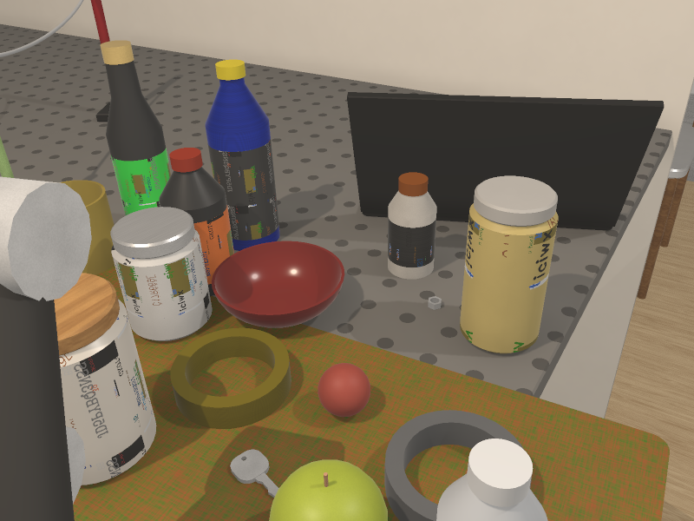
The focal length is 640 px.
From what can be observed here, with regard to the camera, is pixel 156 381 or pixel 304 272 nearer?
pixel 156 381

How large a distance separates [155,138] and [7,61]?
1060 mm

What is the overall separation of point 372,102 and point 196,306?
0.270 meters

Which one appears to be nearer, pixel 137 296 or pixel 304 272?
pixel 137 296

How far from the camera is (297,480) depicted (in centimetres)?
39.0

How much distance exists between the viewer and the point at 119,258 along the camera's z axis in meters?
0.566

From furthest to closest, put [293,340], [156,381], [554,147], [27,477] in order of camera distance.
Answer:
1. [554,147]
2. [293,340]
3. [156,381]
4. [27,477]

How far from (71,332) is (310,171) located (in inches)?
22.31

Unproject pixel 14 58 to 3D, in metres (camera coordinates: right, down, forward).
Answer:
(-0.794, -0.481, 1.521)

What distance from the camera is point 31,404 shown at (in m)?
0.275

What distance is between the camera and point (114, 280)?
700 mm

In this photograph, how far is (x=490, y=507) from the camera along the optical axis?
304 millimetres

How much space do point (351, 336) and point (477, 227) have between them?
0.165 meters

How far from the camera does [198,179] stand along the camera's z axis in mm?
619

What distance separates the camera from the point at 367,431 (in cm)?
50.6

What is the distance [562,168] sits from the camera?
0.689 meters

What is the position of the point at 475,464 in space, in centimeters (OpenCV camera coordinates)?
(6.2, 9.7, 30.5)

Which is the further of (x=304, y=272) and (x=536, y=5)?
(x=536, y=5)

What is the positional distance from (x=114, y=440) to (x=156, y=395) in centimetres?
9.3

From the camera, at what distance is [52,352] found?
29.0 centimetres

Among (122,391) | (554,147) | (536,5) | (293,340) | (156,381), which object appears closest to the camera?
(122,391)

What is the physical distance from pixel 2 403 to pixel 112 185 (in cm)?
68.6

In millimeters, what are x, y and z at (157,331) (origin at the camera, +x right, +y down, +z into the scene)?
(-177, 66, 595)
